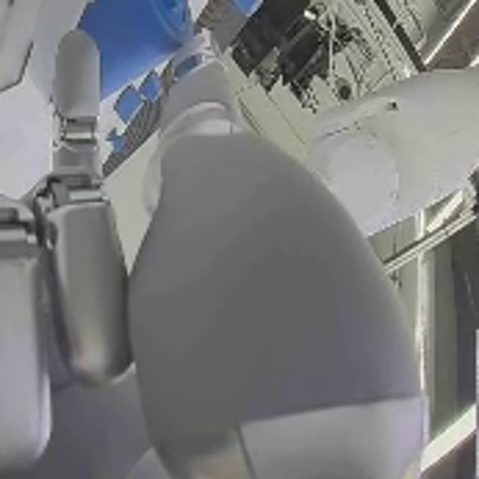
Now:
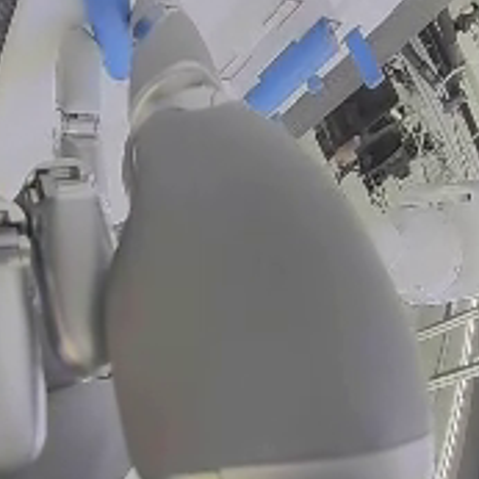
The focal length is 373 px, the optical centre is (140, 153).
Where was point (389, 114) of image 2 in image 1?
[302, 17]
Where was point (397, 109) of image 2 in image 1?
[309, 10]
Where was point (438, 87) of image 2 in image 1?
out of view
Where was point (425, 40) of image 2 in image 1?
out of view
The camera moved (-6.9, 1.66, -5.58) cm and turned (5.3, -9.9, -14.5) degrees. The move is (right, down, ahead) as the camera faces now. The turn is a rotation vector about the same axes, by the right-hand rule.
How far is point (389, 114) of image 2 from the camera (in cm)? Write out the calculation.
In image 1: (302, 17)
Lens distortion: too large to triangulate
Estimated depth ≈ 160.5 cm
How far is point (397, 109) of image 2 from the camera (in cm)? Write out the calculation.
In image 1: (309, 10)
Lens distortion: too large to triangulate
Estimated depth ≈ 158.9 cm
